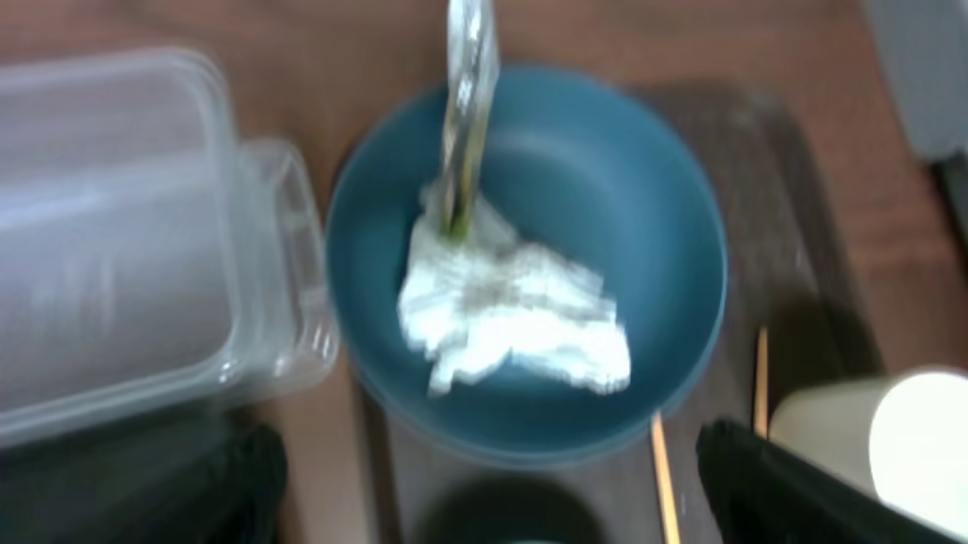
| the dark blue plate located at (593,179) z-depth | 0.293 m |
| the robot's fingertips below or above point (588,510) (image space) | above |
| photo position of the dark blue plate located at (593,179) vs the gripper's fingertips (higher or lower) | higher |
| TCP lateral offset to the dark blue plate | right: 0.064 m |
